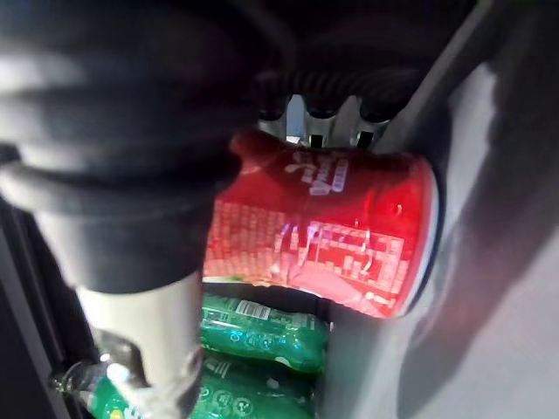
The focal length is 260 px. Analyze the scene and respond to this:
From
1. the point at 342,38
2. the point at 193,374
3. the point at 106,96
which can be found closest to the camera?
the point at 106,96

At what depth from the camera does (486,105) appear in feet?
0.228

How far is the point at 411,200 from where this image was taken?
0.081m

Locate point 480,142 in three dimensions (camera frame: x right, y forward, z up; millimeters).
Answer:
(55, 70, 21)

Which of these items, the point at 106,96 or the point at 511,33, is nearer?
the point at 106,96

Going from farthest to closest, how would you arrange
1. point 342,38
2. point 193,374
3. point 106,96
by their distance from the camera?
point 193,374 > point 342,38 > point 106,96

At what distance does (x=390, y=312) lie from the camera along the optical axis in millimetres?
91

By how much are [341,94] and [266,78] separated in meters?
0.029

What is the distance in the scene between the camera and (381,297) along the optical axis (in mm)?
87

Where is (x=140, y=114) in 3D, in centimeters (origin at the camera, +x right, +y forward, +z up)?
(-2.2, 4.4, 1.8)

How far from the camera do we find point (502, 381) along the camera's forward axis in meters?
0.052

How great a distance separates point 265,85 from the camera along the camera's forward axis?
6.6cm

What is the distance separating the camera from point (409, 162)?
0.289 ft

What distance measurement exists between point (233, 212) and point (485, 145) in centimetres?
7.4

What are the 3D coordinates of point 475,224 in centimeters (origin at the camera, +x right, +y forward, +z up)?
(5.2, 6.7, -0.1)

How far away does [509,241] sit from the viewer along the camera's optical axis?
0.183 feet

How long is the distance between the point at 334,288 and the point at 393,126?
99 millimetres

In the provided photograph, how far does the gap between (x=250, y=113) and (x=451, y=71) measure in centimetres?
7.9

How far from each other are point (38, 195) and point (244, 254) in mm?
58

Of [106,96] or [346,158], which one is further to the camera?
[346,158]

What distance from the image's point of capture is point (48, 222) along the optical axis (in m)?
0.053

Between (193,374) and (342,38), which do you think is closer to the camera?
(342,38)

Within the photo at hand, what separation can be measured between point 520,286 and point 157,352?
8.5cm
